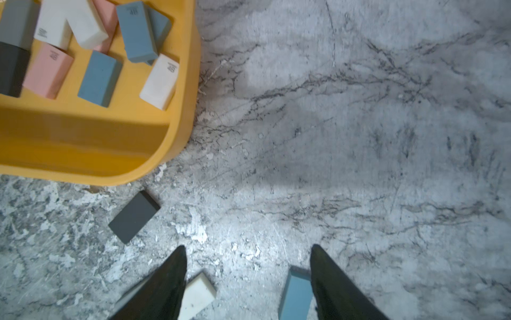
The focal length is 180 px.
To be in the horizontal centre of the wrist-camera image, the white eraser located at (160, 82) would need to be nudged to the right.
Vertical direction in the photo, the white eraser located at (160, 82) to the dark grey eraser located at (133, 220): down.
